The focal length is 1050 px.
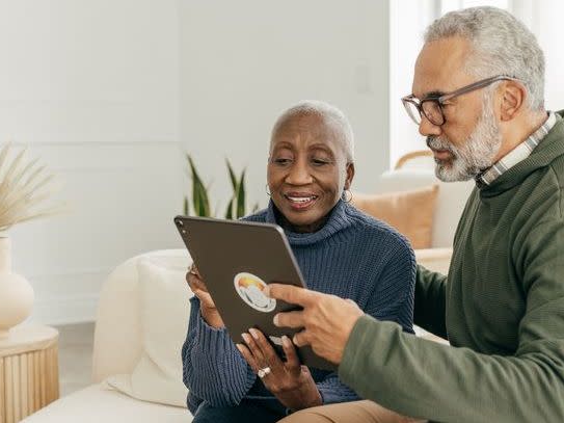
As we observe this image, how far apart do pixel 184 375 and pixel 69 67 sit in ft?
12.4

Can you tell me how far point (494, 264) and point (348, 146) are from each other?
55cm

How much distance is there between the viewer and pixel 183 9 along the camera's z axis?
232 inches

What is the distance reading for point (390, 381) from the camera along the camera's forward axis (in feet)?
4.68

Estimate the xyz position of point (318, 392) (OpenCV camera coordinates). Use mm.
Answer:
(65, 325, 1884)

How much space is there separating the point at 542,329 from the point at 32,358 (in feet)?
5.71

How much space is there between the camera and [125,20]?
5.76 metres

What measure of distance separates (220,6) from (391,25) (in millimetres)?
1172

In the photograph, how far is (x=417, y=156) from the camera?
14.2 ft

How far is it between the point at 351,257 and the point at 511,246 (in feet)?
1.68

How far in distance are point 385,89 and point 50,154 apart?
184 centimetres

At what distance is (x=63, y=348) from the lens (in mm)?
5104

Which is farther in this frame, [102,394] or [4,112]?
[4,112]

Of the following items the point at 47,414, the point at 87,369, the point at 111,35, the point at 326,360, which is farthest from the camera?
the point at 111,35

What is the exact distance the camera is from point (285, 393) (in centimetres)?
184

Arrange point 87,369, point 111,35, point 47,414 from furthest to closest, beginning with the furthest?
point 111,35 > point 87,369 > point 47,414

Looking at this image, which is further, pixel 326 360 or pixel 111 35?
pixel 111 35

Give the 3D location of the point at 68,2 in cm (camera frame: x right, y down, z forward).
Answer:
(-113, -110, 557)

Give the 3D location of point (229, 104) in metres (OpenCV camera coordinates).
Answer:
(-0.29, -0.58, 5.72)

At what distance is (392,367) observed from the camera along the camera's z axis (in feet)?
4.67

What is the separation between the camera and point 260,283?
160cm

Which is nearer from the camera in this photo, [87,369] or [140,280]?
[140,280]

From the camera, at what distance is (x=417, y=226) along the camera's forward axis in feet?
11.5
